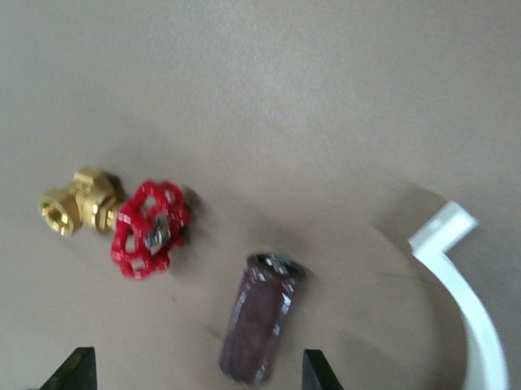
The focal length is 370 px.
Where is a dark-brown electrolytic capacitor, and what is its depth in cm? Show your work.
Location: (272, 278)
Edge pixels: (238, 380), (279, 255)
Size in the image = √((279 − 238)² + (380 − 255)²) = 132 px
True size ≈ 6.7 cm
Distance from the camera = focal length × true size / size in the image = 370 × 6.7 / 132 = 18.8 cm
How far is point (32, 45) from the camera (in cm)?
21.9
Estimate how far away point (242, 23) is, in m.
0.177
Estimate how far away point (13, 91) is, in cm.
22.9
